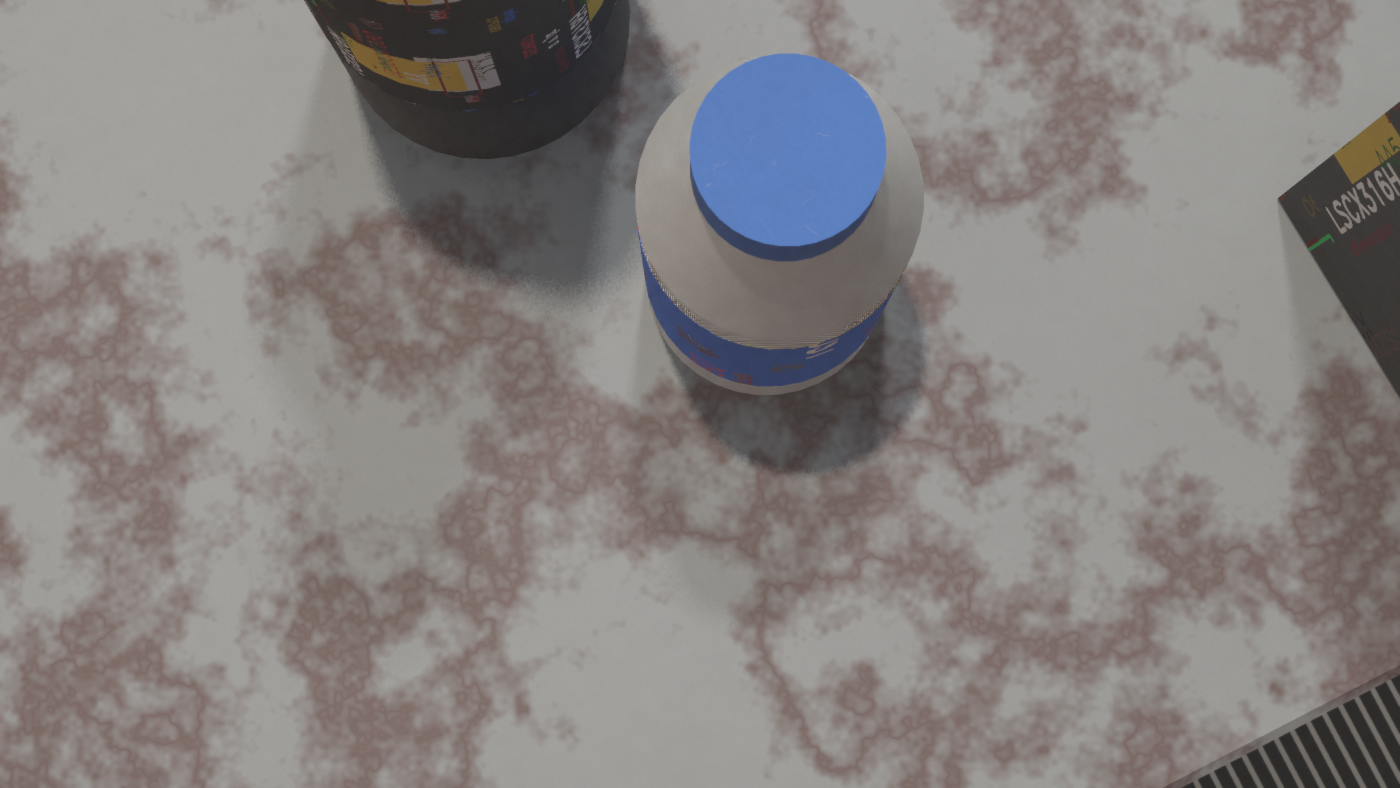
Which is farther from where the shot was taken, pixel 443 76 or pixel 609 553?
pixel 609 553

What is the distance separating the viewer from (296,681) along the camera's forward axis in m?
0.439

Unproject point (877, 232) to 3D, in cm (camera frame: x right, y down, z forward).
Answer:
(2.9, -2.6, 35.6)

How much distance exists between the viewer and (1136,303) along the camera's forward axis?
0.448 m

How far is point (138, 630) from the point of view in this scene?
1.443ft

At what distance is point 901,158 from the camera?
36.3 cm

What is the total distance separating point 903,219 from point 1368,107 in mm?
140

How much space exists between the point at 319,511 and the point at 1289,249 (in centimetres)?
20.3

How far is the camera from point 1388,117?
0.379 meters

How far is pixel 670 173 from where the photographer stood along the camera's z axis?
35.9 centimetres

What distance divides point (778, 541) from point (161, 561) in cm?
12.3

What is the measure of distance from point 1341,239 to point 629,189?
141mm

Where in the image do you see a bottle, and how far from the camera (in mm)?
(775, 220), 335 mm

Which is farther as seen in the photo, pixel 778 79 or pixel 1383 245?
pixel 1383 245

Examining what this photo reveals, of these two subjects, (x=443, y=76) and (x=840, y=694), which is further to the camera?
(x=840, y=694)

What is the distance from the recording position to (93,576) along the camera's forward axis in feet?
1.447

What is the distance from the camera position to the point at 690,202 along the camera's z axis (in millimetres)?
353

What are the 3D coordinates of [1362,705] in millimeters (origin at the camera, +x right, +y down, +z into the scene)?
(343, 161, 1143)
